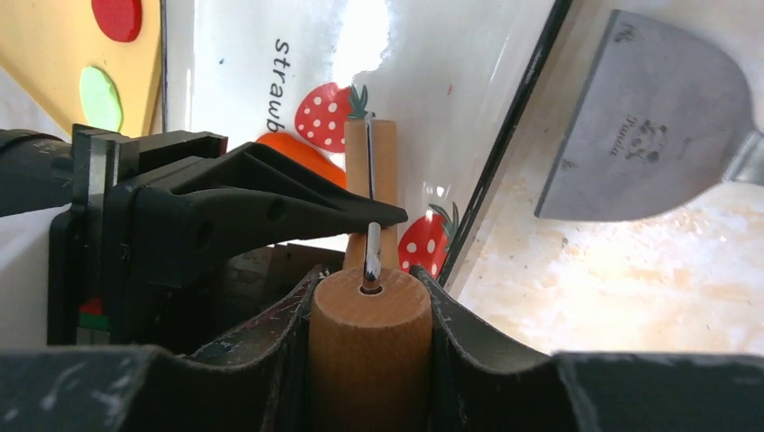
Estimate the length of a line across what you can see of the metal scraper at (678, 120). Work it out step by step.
Real span ≈ 7.8 cm
Edge pixels: (641, 218), (709, 41)
Apparent span = √((709 - 641)² + (218 - 41)²) = 190 px
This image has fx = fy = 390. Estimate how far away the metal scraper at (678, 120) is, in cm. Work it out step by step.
Depth = focal length · real span / apparent span = 390 · 7.8 / 190 = 16.0 cm
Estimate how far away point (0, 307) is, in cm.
7.3
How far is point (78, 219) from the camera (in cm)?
8.4
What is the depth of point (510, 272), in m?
0.242
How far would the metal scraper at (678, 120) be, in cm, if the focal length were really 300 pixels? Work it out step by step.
Depth = focal length · real span / apparent span = 300 · 7.8 / 190 = 12.3 cm
